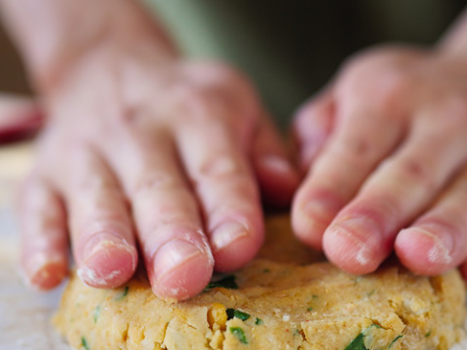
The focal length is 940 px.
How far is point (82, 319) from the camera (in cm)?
25.8
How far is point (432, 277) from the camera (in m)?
0.264
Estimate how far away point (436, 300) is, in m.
0.259
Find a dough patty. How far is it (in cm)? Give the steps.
Position in the image: (269, 326)
Opposite edges: (62, 332), (465, 317)
Size in the image = sqrt((465 - 62)**2 + (332 - 317)**2) = 403 px
Real size ~ 10.5 cm
Distance from the camera = focal length * real size / size in the image = 940 * 10.5 / 403 = 24.5 cm
